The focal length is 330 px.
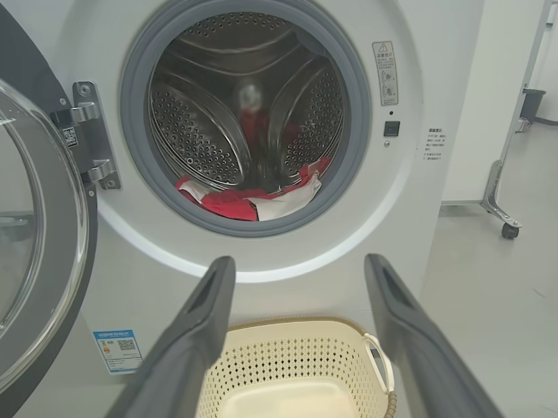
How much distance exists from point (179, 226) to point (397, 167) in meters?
0.332

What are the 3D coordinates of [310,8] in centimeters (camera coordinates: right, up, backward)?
(3.7, 23.7, -40.0)

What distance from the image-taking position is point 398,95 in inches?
17.14

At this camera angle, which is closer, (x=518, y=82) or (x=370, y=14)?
(x=370, y=14)

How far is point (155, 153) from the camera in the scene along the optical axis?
0.466 meters

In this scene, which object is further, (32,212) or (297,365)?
(297,365)

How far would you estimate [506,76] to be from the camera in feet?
3.347

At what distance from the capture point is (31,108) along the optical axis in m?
0.272

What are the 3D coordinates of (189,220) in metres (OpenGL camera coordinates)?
(-0.132, -0.018, -0.495)

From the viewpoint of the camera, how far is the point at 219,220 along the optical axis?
1.644 ft

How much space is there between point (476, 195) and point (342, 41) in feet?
3.393

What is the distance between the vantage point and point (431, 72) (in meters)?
0.416

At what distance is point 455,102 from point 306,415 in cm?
54.3

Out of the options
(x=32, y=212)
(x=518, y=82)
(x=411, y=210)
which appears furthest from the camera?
(x=518, y=82)

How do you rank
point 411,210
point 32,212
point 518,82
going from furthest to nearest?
point 518,82, point 411,210, point 32,212

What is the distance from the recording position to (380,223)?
49.8 centimetres

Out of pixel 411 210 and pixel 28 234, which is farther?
pixel 411 210

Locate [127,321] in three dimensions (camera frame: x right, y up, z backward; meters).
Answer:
(-0.256, -0.193, -0.557)

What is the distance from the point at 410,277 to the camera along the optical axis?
545 millimetres

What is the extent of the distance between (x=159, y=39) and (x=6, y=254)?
0.284 meters

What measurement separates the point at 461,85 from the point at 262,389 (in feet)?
1.899

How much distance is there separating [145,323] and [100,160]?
0.931 ft

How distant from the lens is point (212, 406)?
1.700ft
